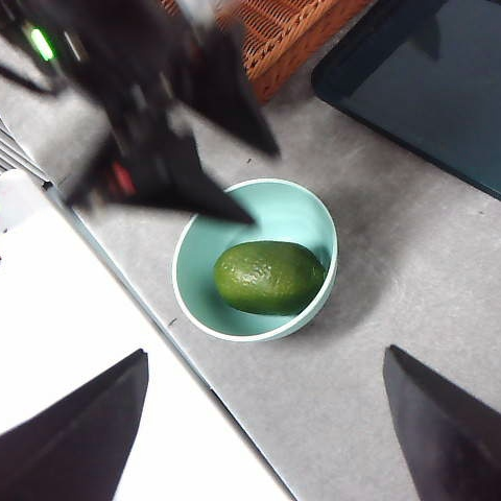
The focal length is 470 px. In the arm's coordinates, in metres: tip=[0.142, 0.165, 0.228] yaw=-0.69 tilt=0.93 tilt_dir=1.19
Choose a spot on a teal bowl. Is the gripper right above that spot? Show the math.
Teal bowl: at (288, 213)
Going straight down, the gripper lands at: (387, 446)
Offset right in the picture ≈ -0.051 m
Offset up in the picture ≈ 0.162 m
Picture right, in the arm's axes = (cos(yaw), sin(yaw)) = (cos(-0.69), sin(-0.69)) = (0.771, -0.637)
Picture up, in the arm's axes = (-sin(yaw), cos(yaw)) = (0.637, 0.771)
Move = offset right * picture right + offset up * picture up = -0.051 * (0.771, -0.637) + 0.162 * (0.637, 0.771) = (0.064, 0.157) m
Goal = tip + move = (0.142, 0.165) + (0.064, 0.157) = (0.206, 0.322) m
Length of the move = sqrt(0.064^2 + 0.157^2) = 0.170 m
Lined up (within 0.02 m)? 0.170 >= 0.02, so no
